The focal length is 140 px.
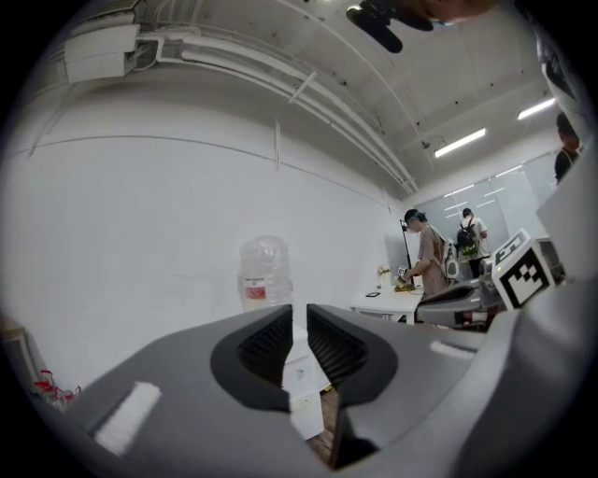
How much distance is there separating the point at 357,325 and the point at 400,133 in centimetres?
379.9

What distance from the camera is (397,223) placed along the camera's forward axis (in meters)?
2.70

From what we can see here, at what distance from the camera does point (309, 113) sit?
181.4cm

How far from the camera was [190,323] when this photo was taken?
1.806 feet

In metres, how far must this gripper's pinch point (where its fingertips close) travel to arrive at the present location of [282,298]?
0.60

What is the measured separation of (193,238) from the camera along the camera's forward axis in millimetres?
674

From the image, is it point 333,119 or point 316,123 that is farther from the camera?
point 316,123

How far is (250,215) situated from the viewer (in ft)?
2.98

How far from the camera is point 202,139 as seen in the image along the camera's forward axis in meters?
0.80

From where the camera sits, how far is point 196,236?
68.5 cm

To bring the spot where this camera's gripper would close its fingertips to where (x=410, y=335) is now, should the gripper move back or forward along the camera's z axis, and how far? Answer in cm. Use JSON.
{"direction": "back", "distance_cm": 5.9}

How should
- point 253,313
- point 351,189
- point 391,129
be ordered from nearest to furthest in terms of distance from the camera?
point 253,313 → point 351,189 → point 391,129

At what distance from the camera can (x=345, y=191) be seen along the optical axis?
1.68 m

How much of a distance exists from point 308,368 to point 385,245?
204.3cm

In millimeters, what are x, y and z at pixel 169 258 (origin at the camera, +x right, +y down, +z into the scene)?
(-679, 109, 576)

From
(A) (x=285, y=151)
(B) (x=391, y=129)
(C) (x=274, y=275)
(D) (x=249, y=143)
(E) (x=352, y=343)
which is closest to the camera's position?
(E) (x=352, y=343)

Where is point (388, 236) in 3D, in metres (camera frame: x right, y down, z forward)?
(1.507, -0.010, 2.179)

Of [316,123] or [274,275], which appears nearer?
[274,275]

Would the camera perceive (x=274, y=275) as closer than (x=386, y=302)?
Yes

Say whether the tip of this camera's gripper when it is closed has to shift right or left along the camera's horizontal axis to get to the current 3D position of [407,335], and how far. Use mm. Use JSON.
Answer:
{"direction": "right", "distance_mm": 46}

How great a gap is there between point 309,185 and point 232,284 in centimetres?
108.4

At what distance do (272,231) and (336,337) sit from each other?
3.058 feet

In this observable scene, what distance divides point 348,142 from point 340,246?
2187mm

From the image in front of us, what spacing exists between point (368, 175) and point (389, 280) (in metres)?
1.90

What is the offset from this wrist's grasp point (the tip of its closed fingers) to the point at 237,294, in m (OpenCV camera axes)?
(-0.364, 0.276, 0.627)

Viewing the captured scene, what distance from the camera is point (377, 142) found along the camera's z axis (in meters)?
1.59

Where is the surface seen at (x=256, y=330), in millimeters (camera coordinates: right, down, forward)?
(-25, 53, 70)
